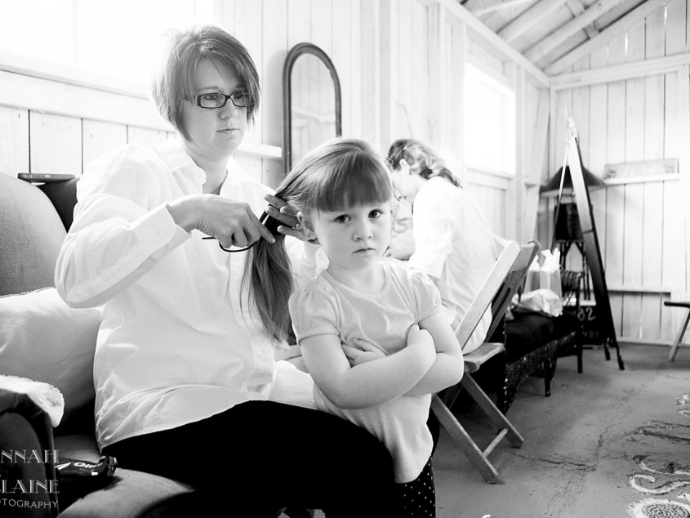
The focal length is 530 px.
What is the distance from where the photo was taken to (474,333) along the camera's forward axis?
6.82ft

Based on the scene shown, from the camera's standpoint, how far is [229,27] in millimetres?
1946

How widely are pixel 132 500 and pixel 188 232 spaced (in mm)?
389

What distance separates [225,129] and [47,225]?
49 centimetres

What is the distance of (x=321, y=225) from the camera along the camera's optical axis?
933 mm

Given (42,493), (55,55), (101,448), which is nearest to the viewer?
(42,493)

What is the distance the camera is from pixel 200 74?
1002 millimetres

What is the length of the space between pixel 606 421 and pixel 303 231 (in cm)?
200

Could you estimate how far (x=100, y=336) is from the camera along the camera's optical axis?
3.24ft

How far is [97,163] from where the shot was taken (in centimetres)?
98

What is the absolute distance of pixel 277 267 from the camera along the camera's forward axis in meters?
1.02

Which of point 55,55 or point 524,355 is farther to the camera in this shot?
point 524,355

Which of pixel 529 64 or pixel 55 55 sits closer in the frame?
pixel 55 55

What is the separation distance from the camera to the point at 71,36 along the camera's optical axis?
153 cm

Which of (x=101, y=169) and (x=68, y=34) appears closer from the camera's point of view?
(x=101, y=169)

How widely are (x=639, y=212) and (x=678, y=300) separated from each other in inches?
51.7

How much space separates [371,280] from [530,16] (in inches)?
135

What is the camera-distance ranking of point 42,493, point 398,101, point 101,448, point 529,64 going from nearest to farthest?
point 42,493, point 101,448, point 398,101, point 529,64

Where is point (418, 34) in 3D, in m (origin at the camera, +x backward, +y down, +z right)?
(-3.13, -1.32, 0.43)

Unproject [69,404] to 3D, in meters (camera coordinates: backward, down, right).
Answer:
(-1.00, 0.27, -0.52)

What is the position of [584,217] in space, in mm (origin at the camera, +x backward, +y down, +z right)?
(-3989, -310, 1798)

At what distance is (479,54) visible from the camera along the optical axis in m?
3.91

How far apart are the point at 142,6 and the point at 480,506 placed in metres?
1.90
